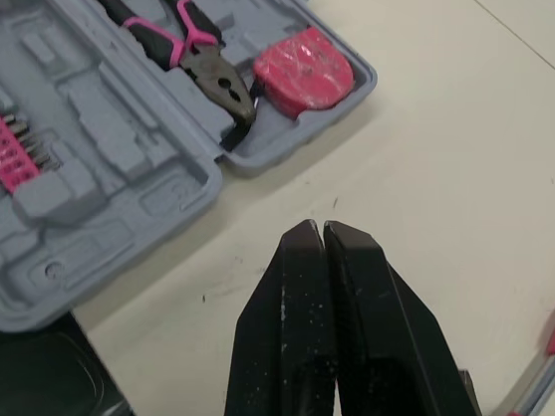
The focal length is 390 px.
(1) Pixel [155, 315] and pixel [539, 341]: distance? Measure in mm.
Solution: 212
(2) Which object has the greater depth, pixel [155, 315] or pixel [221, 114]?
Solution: pixel [221, 114]
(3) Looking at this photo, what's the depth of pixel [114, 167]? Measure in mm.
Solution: 207
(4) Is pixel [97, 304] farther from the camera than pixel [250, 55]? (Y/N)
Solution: N
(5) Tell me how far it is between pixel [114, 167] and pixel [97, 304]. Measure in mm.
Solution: 69
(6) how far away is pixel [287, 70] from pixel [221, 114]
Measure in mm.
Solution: 51
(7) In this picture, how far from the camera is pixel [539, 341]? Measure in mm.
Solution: 216
